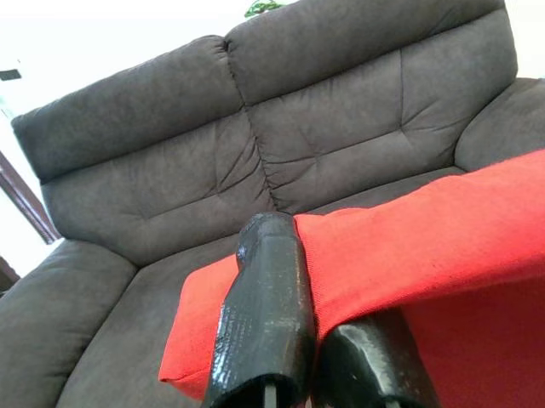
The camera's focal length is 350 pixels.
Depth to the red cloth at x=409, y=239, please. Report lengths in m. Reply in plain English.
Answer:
It's about 0.065 m away.
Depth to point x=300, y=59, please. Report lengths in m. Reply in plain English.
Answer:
It's about 0.870 m away.
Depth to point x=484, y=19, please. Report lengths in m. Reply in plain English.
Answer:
It's about 0.855 m away.
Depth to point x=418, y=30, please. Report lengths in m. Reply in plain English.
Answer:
It's about 0.854 m away.
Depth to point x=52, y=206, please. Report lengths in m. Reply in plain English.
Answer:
It's about 1.013 m away.
